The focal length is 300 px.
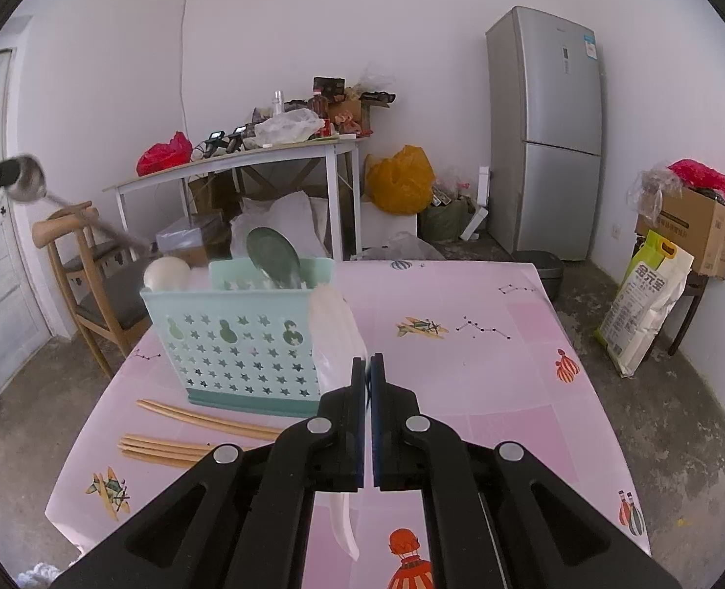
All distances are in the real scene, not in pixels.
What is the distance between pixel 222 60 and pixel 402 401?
2.71m

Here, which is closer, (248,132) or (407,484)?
(407,484)

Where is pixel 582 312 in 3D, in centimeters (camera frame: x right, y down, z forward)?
(105.7, 9.0, 116.6)

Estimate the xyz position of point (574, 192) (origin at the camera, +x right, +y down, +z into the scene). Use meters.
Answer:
(1.268, -0.607, 1.399)

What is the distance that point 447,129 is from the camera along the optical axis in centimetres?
181.5

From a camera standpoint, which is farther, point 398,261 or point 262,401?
point 398,261

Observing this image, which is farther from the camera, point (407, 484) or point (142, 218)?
point (142, 218)

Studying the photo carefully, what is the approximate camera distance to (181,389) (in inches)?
11.82

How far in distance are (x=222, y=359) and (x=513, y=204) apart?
1805 millimetres

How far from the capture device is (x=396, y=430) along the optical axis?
0.08m

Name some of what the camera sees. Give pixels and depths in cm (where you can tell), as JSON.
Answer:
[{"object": "green spoon", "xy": [273, 253], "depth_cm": 23.9}, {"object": "grey fridge", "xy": [545, 130], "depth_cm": 126.0}, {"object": "pink table", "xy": [491, 386], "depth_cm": 29.2}, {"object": "wooden chair", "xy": [82, 272]}, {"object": "cluttered white side table", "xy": [251, 157], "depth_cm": 91.5}, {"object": "white plastic rice paddle", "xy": [337, 347], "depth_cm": 13.0}]

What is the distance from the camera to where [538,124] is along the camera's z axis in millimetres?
1251

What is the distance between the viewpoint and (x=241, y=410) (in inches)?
10.94

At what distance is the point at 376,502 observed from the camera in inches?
7.65

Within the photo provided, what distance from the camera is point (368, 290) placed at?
1.603ft

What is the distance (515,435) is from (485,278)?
32.6 centimetres

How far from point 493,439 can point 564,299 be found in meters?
1.38

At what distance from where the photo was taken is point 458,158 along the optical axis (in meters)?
1.90
